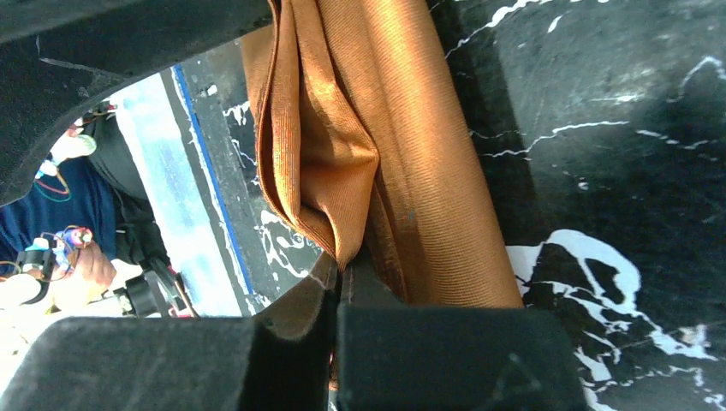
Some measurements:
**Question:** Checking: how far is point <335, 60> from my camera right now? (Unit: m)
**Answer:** Around 0.110 m

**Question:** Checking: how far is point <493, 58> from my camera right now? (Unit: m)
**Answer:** Around 0.084 m

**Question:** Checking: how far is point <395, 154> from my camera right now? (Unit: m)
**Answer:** Around 0.104 m

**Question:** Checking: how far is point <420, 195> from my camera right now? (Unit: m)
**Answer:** Around 0.096 m

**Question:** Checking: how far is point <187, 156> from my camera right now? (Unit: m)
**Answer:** Around 0.342 m

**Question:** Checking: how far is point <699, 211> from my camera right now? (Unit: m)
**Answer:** Around 0.065 m

